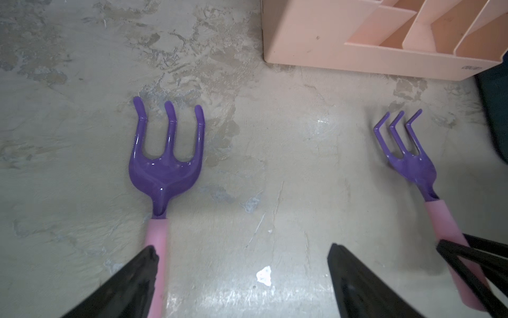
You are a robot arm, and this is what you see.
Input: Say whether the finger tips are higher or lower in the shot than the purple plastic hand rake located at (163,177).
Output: In the shot, the finger tips appear lower than the purple plastic hand rake located at (163,177).
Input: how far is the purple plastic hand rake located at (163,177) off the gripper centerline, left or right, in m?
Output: To line the gripper up with the purple plastic hand rake located at (163,177), it needs to move 0.08 meters to the left.
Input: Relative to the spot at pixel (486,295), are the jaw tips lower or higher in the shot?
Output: In the shot, the jaw tips appear higher than the spot at pixel (486,295).
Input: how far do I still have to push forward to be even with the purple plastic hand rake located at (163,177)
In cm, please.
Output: Measured along the approach axis, the fingertips are short of the purple plastic hand rake located at (163,177) by 9 centimeters.
